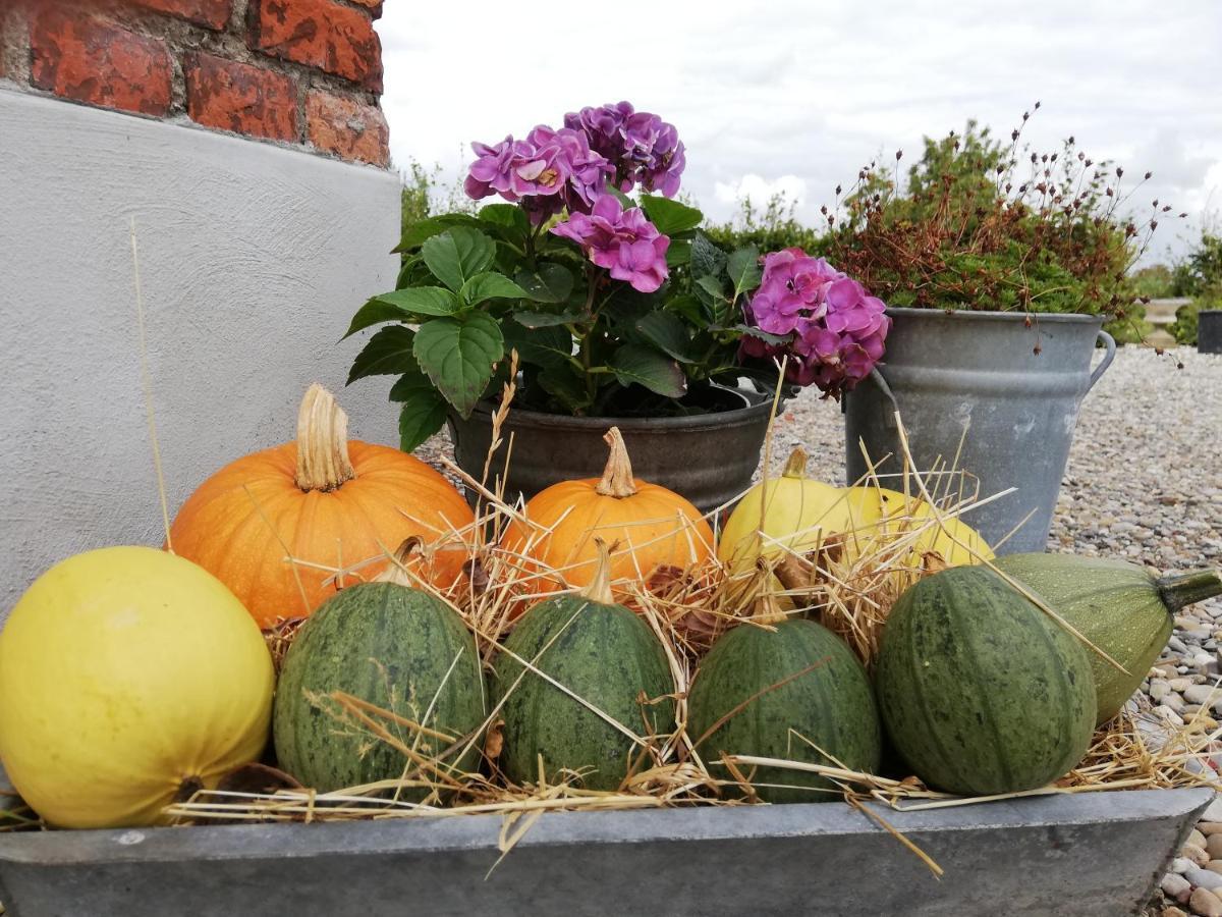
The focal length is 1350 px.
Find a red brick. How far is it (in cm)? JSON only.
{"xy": [99, 62], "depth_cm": 107.7}
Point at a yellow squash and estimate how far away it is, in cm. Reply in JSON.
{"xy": [906, 518], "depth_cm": 99.0}
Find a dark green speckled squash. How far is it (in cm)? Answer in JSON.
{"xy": [594, 677], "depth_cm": 82.1}
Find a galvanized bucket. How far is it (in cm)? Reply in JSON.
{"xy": [648, 440], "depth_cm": 113.3}
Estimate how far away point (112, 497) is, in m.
1.127
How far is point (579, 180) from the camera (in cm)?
111.5
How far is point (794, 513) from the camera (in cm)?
106.2
